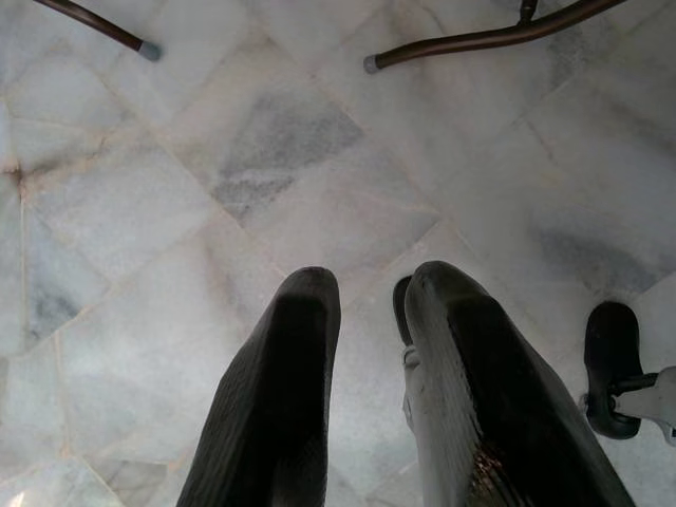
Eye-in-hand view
Guess how far the point at (x=192, y=341) is from the lens. A rough figure will do. Answer in a sentence.
From the look of it, the point at (x=192, y=341) is 713 mm from the camera.

Camera-to-point at (x=276, y=216) range? A rough figure will do. Answer in a sentence.
The point at (x=276, y=216) sits 708 mm from the camera.

Please report the distance between the lens and the point at (x=280, y=151). A rough figure will do. Answer in a sentence.
The picture puts the point at (x=280, y=151) at a depth of 712 mm.

please estimate depth for the point at (x=110, y=241)
A rough figure will do. Answer in a sentence.
Relative to the camera, the point at (x=110, y=241) sits at a depth of 734 mm.

I'd like to know the distance between the point at (x=280, y=151) and the point at (x=398, y=236). A rough figure will do. Answer in a sentence.
The direct distance between the point at (x=280, y=151) and the point at (x=398, y=236) works out to 240 mm.

How far from the camera would you say the point at (x=622, y=238) is? A rough figure will do. Answer in a sentence.
The camera depth at the point at (x=622, y=238) is 661 mm.

What's the depth of the point at (x=392, y=278) in this frame? A rough figure will do. Answer in a sentence.
Measured from the camera, the point at (x=392, y=278) is 685 mm away.

The point at (x=398, y=236) — depth? A rough figure will do. Answer in a sentence.
Along the camera's viewing axis, the point at (x=398, y=236) is 687 mm out.

